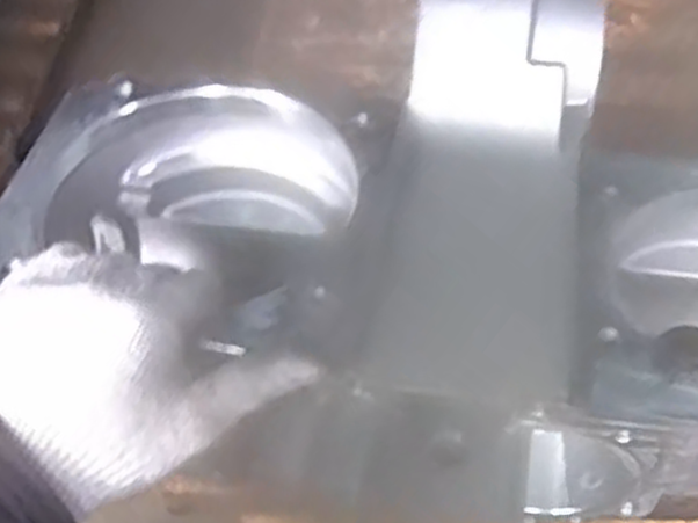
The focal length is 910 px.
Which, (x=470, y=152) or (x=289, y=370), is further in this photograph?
(x=470, y=152)

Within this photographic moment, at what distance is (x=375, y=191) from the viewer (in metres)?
0.49

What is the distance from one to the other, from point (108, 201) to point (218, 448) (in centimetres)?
16.1

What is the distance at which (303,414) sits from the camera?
49.5 cm

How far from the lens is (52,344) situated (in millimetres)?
403

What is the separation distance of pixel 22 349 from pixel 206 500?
0.621ft

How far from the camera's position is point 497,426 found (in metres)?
0.52

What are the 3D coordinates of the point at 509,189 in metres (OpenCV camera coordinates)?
(0.088, -0.039, 0.489)

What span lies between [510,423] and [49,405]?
25.1 cm

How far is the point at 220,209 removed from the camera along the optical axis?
57.3 centimetres

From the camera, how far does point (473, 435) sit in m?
0.52

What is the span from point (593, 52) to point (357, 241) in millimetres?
184

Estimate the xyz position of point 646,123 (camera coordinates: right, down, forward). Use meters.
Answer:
(0.250, -0.116, 0.738)

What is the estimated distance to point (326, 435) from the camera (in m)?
0.50

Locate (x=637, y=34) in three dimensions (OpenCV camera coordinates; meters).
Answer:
(0.268, -0.212, 0.820)

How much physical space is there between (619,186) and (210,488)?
30.0 cm

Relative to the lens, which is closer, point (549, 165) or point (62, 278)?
point (62, 278)

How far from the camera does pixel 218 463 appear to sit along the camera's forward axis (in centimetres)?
50.5

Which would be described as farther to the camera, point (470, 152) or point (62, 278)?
point (470, 152)

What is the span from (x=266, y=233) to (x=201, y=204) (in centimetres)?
4.4

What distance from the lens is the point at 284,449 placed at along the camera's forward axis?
49.9cm
